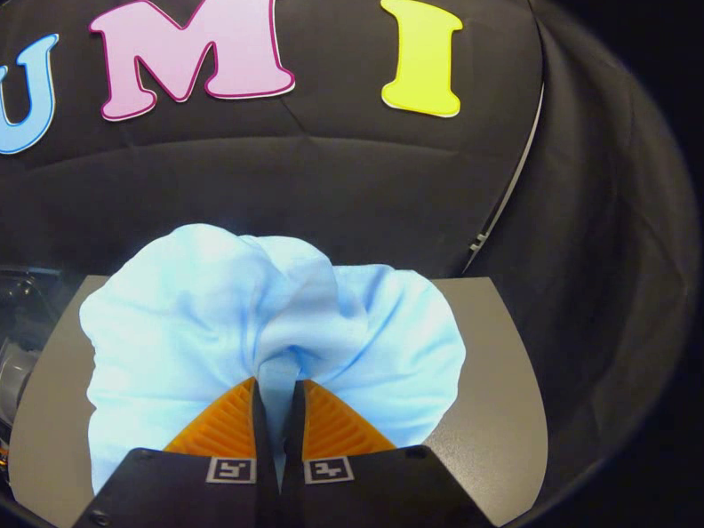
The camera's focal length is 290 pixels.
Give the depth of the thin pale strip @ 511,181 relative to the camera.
55.7 centimeters
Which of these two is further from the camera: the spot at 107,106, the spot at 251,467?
the spot at 107,106
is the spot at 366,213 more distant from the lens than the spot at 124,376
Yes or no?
yes
